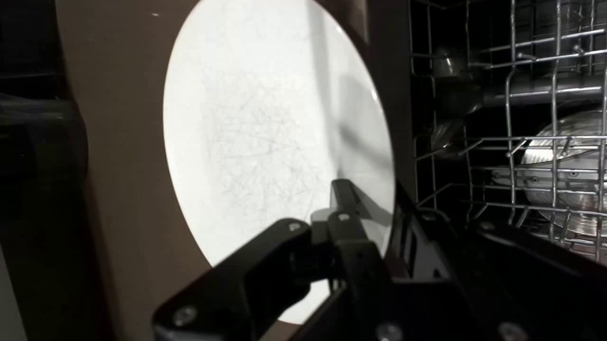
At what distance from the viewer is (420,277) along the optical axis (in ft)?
0.41

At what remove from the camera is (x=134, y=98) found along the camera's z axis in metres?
0.35

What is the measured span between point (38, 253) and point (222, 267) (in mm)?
647

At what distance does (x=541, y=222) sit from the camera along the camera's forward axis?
0.41 m

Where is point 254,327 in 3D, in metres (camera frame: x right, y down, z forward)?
(-0.013, 0.041, 0.092)

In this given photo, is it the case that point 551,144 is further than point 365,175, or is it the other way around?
point 551,144

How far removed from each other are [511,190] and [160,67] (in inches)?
16.16

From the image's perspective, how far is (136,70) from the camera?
33.7cm

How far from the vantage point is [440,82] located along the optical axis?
37.1 cm

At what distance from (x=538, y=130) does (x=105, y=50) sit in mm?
481

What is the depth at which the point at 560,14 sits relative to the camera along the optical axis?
35.3 centimetres

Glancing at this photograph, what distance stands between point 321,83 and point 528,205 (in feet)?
1.21

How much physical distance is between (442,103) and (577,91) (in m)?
0.12

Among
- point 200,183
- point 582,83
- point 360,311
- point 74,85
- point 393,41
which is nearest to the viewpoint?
point 360,311

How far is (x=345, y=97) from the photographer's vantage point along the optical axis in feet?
0.49

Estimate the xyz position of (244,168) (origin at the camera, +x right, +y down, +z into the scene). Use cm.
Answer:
(-3.6, -0.1, 20.6)

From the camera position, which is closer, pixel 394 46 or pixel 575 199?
pixel 394 46

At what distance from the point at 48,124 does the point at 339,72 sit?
18.27 inches

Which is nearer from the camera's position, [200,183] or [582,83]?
[200,183]

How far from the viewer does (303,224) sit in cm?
12.3

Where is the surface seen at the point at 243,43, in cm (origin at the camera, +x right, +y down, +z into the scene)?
(-3.2, -6.5, 17.8)

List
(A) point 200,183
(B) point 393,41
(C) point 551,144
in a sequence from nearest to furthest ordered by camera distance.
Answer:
(B) point 393,41
(A) point 200,183
(C) point 551,144

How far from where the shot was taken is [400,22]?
0.576 ft
